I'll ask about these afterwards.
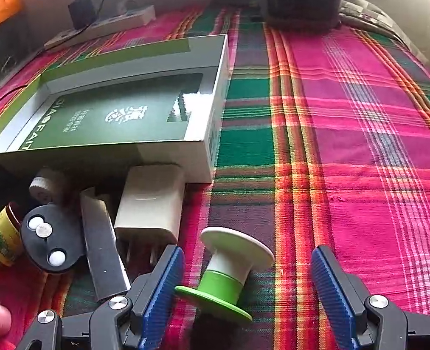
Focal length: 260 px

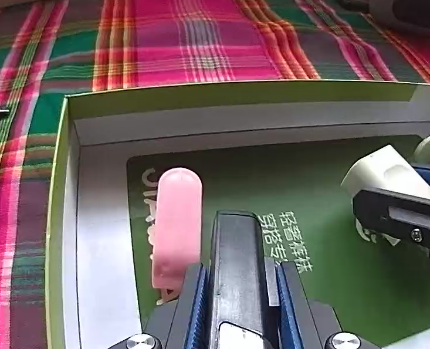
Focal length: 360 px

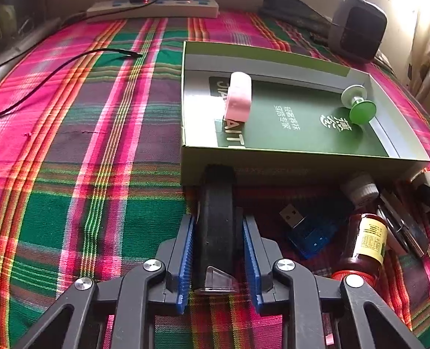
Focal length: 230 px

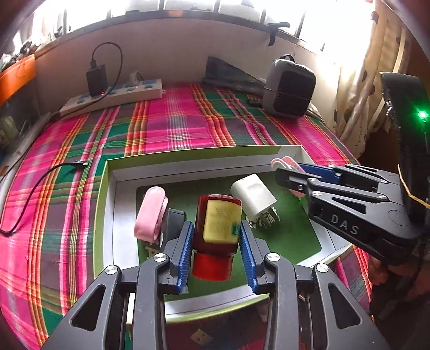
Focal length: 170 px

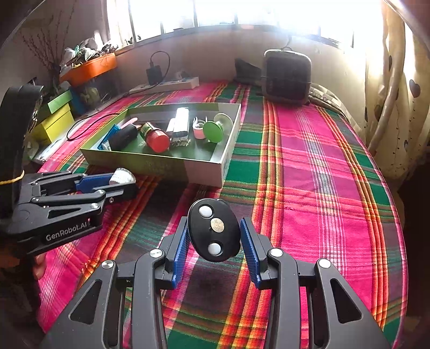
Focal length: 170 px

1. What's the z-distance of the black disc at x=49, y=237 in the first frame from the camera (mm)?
126 mm.
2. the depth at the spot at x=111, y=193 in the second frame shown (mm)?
169 mm.
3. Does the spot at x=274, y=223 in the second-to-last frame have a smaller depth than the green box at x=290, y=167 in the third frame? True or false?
False.
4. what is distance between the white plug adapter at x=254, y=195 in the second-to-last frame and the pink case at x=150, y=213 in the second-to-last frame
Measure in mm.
97 mm.
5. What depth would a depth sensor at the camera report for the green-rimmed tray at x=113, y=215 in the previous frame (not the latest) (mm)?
140 mm.
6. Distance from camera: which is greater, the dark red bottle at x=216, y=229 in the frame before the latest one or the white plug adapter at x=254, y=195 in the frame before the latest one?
The white plug adapter.
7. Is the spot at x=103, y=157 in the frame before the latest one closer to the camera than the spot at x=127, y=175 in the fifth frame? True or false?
False.
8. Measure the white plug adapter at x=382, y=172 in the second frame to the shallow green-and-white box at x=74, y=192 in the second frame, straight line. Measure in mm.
143 mm.
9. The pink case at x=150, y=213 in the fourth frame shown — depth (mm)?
126 mm.
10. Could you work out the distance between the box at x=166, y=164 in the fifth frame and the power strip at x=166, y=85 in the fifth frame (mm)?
424 mm.
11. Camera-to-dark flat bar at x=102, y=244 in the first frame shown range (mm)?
128 mm.
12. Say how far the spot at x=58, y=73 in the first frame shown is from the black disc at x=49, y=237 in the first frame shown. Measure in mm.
232 mm.
